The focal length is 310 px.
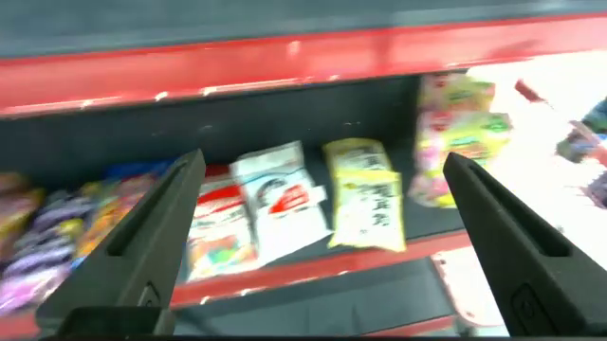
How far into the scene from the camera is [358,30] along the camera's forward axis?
266 millimetres

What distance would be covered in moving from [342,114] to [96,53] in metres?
0.53

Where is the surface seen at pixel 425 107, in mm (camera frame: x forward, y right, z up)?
(669, 265, 151)

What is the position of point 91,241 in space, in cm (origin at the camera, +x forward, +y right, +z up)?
(54.7, -37.1, -11.2)

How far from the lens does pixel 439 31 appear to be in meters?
0.28

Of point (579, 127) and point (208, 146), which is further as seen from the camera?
point (208, 146)

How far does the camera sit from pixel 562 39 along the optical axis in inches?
11.79

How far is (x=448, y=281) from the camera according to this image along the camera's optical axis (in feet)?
3.01

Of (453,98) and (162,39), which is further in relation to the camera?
(453,98)

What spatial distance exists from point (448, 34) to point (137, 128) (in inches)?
22.68

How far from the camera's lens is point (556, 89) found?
23.52 inches

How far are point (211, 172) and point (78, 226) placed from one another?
0.27m

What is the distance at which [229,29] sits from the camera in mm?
261

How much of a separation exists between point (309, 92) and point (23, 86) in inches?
18.84

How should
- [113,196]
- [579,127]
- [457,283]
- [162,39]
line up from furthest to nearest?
1. [457,283]
2. [113,196]
3. [579,127]
4. [162,39]

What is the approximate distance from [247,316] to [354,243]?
472 mm

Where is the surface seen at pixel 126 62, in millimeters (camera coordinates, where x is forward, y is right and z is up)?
(243, -138, 90)

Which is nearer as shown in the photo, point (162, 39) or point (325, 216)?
point (162, 39)

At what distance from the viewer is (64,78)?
23.9 cm

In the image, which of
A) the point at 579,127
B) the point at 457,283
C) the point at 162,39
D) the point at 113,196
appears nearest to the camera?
the point at 162,39

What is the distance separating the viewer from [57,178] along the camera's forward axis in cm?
66.3

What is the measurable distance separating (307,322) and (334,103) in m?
0.59

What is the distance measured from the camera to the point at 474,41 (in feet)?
0.93
